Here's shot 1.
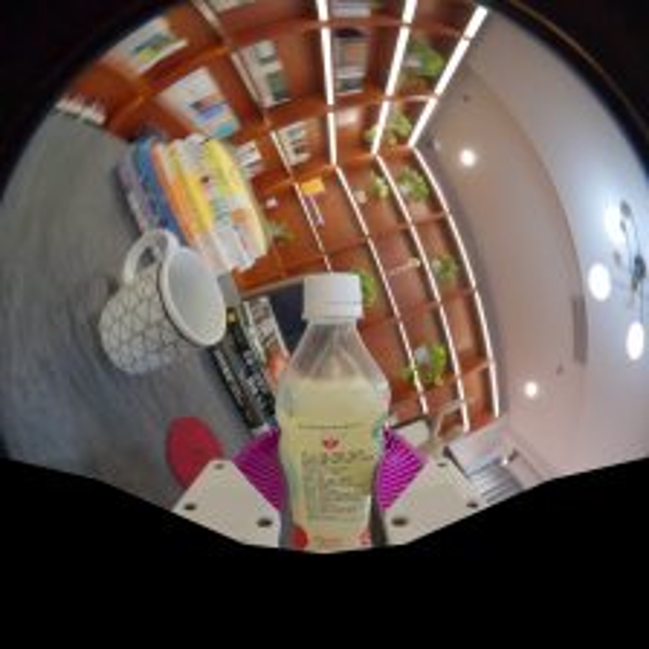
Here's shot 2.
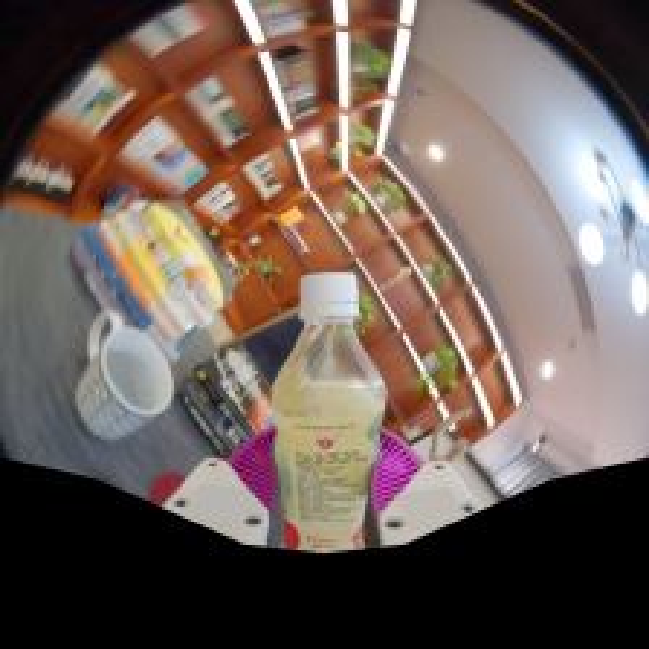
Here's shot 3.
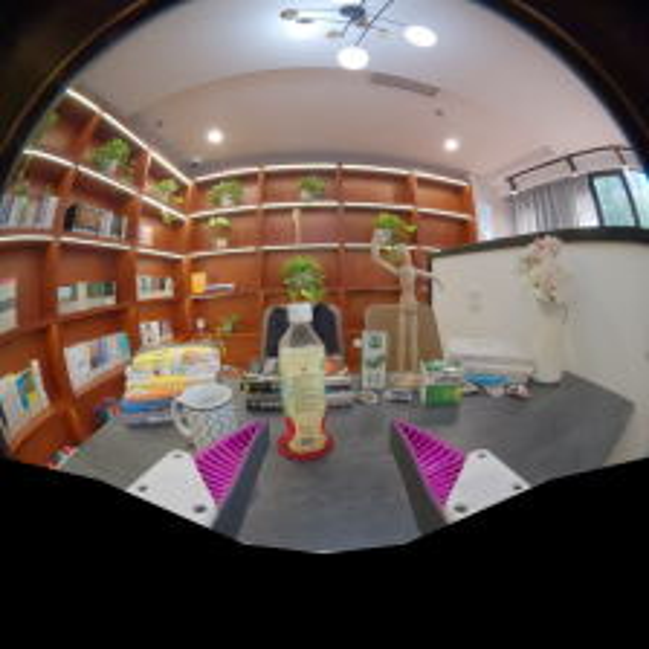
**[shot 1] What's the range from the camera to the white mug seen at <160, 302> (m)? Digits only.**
0.13

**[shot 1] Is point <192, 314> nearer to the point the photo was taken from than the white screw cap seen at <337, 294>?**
Nope

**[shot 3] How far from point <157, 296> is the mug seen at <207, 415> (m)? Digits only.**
2.30

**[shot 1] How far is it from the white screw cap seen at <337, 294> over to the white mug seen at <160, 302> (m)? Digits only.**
0.11

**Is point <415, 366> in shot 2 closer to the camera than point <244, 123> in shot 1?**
Nope

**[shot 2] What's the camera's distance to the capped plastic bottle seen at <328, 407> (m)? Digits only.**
0.10

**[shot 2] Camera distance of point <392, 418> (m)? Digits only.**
2.46

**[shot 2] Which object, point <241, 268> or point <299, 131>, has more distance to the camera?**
point <241, 268>

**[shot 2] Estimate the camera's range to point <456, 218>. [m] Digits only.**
2.12

